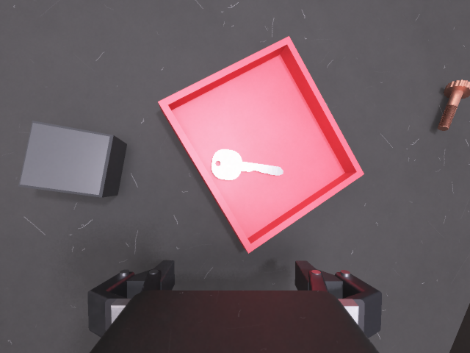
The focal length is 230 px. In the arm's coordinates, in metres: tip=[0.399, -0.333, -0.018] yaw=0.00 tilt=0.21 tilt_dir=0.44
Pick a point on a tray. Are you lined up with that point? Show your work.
Tray: pixel (267, 131)
Spot straight below the gripper: (226, 257)
Offset right in the image: about 0.030 m
Offset up in the image: about 0.095 m
Image right, in the arm's axes = (cos(yaw), sin(yaw)) = (cos(0.00), sin(0.00)) = (1.000, 0.000)
Image up, in the arm's axes = (-sin(yaw), cos(yaw)) = (0.000, 1.000)
Move = offset right * image right + offset up * image up = 0.030 * (1.000, 0.000) + 0.095 * (0.000, 1.000) = (0.030, 0.095) m
New position = tip + move = (0.399, -0.333) + (0.030, 0.095) = (0.429, -0.238) m
Distance to move = sqrt(0.030^2 + 0.095^2) = 0.100 m
Lined up (within 0.02 m)? 0.100 >= 0.02, so no
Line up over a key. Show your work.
Key: pixel (236, 165)
Spot straight below the gripper: (226, 257)
Offset right in the image: about 0.005 m
Offset up in the image: about 0.067 m
Image right, in the arm's axes = (cos(yaw), sin(yaw)) = (cos(0.00), sin(0.00)) = (1.000, 0.000)
Image up, in the arm's axes = (-sin(yaw), cos(yaw)) = (0.000, 1.000)
Move = offset right * image right + offset up * image up = 0.005 * (1.000, 0.000) + 0.067 * (0.000, 1.000) = (0.005, 0.067) m
New position = tip + move = (0.399, -0.333) + (0.005, 0.067) = (0.404, -0.266) m
Distance to move = sqrt(0.005^2 + 0.067^2) = 0.067 m
Lined up before the move (within 0.02 m)? 0.067 >= 0.02, so no
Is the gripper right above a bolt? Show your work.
Bolt: pixel (454, 95)
Spot straight below the gripper: (226, 257)
Offset right in the image: about 0.199 m
Offset up in the image: about 0.132 m
Image right, in the arm's axes = (cos(yaw), sin(yaw)) = (cos(0.00), sin(0.00)) = (1.000, 0.000)
Image up, in the arm's axes = (-sin(yaw), cos(yaw)) = (0.000, 1.000)
Move = offset right * image right + offset up * image up = 0.199 * (1.000, 0.000) + 0.132 * (0.000, 1.000) = (0.199, 0.132) m
New position = tip + move = (0.399, -0.333) + (0.199, 0.132) = (0.598, -0.201) m
Distance to move = sqrt(0.199^2 + 0.132^2) = 0.239 m
Lined up (within 0.02 m)? 0.239 >= 0.02, so no
